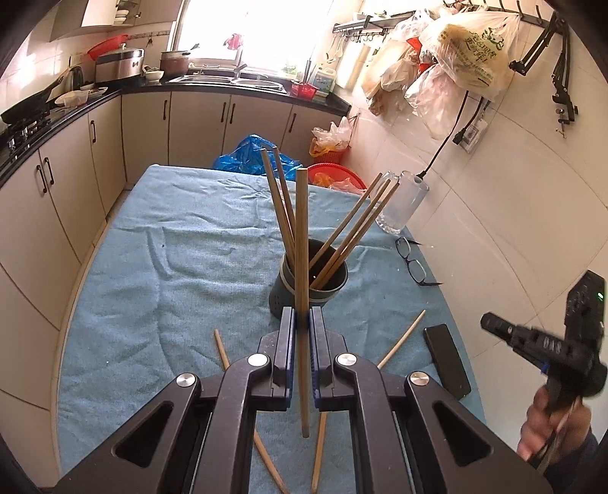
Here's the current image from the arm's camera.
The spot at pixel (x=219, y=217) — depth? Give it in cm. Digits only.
42.2
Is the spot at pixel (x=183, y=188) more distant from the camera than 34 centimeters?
yes
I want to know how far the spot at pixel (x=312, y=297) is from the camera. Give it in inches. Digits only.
10.4
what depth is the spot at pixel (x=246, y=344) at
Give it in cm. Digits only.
28.3
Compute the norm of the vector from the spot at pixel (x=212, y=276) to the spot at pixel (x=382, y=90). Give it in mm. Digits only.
1003
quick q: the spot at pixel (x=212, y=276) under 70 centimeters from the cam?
yes
